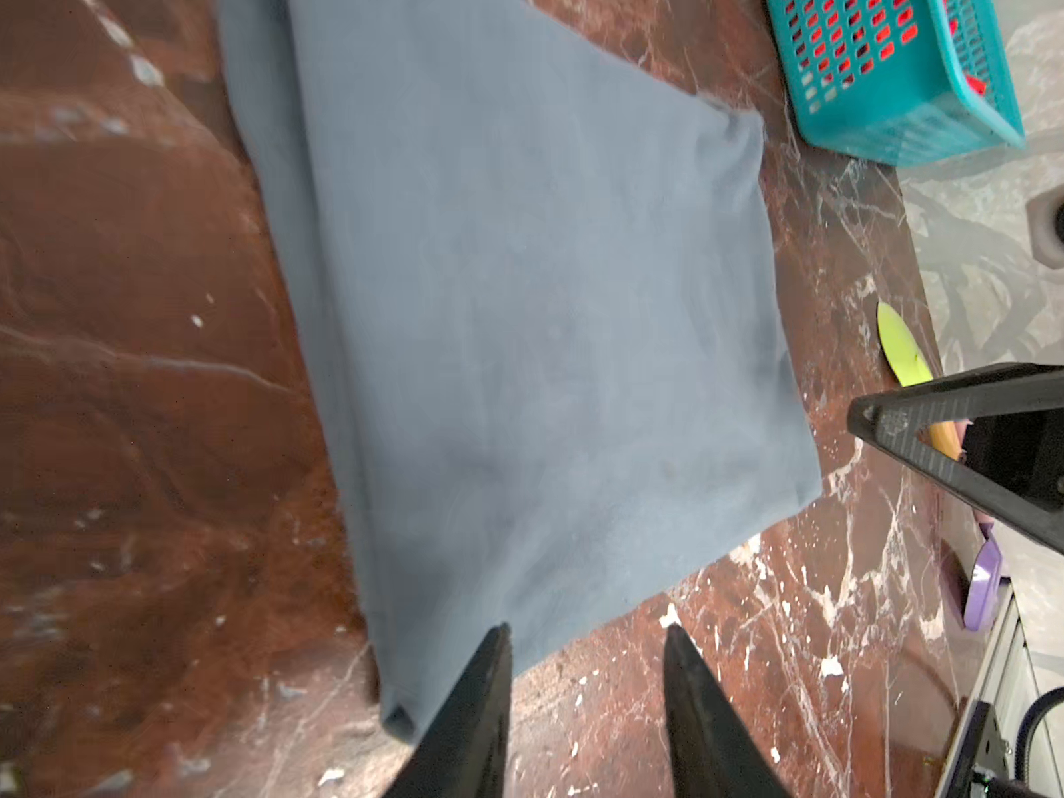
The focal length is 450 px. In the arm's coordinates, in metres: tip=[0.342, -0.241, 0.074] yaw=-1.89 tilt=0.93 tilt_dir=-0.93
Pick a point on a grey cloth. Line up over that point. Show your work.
Grey cloth: pixel (537, 310)
Going straight down, the gripper lands at: (478, 615)
Offset right in the image ≈ 0.008 m
Offset up in the image ≈ 0.087 m
Image right, in the arm's axes = (cos(yaw), sin(yaw)) = (cos(-1.89), sin(-1.89)) = (-0.314, -0.949)
Image up, in the arm's axes = (-sin(yaw), cos(yaw)) = (0.949, -0.314)
Move = offset right * image right + offset up * image up = 0.008 * (-0.314, -0.949) + 0.087 * (0.949, -0.314) = (0.080, -0.035) m
Target = tip + move = (0.342, -0.241) + (0.080, -0.035) = (0.422, -0.276) m
Length of the move = sqrt(0.080^2 + (-0.035)^2) = 0.087 m
Lined up to begin with (within 0.02 m)? 0.087 >= 0.02, so no
